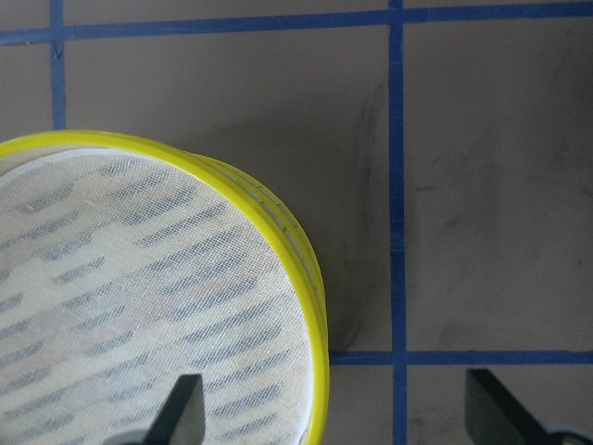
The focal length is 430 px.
* **the point at (268, 162) camera depth:** 302 mm
* **the point at (488, 423) depth from viewpoint:** 128 mm
* **lens-to-point at (438, 29) distance:** 291 mm
* **farther from lens, the point at (132, 238) or the point at (2, 110):** the point at (2, 110)
* **the point at (132, 238) to the point at (438, 29) dist:** 239 mm
* **depth of the point at (359, 202):** 300 mm
